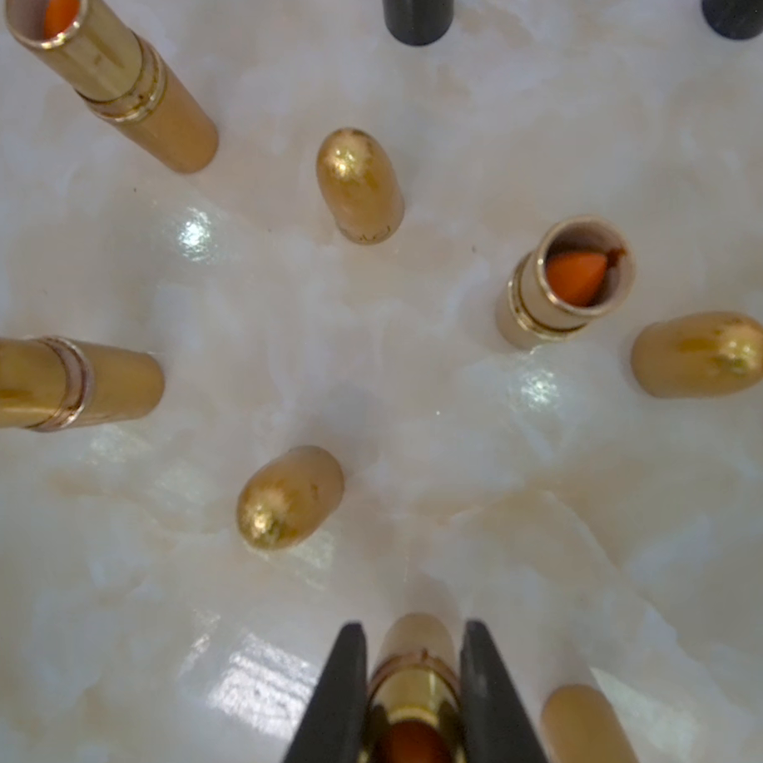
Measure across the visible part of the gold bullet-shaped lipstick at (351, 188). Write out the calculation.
Actual size ≈ 1.7 cm
Edges: (324, 201), (393, 170)
Size in the image = √((393 − 324)² + (201 − 170)²) = 76 px
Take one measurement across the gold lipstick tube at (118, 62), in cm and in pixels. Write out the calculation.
Actual size ≈ 1.7 cm
Edges: (83, 98), (143, 39)
Size in the image = √((143 − 83)² + (98 − 39)²) = 84 px
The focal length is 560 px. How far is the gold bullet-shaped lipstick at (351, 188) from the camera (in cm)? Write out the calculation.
Depth = focal length × actual size ÷ size in the image = 560 × 1.7 ÷ 76 = 12.5 cm
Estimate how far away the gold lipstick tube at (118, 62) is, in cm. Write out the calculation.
Depth = focal length × actual size ÷ size in the image = 560 × 1.7 ÷ 84 = 11.3 cm
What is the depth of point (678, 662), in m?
0.142
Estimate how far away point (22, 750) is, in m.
0.147
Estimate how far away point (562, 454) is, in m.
0.147
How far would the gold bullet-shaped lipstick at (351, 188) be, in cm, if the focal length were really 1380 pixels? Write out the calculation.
Depth = focal length × actual size ÷ size in the image = 1380 × 1.7 ÷ 76 = 30.9 cm
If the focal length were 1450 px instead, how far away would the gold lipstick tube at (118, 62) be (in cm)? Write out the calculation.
Depth = focal length × actual size ÷ size in the image = 1450 × 1.7 ÷ 84 = 29.3 cm
